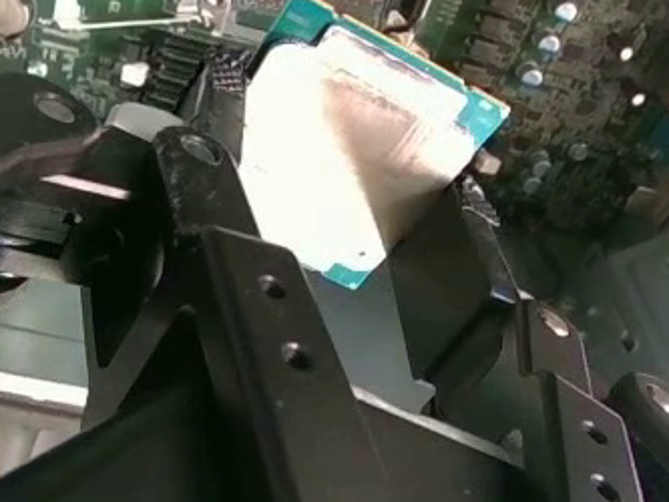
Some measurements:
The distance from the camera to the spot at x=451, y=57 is 31.6 centimetres.
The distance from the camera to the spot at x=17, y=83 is 10.1 centimetres.
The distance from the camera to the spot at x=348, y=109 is 13.6 centimetres.
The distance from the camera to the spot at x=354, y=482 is 6.9 centimetres.
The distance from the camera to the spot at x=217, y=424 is 7.7 centimetres.
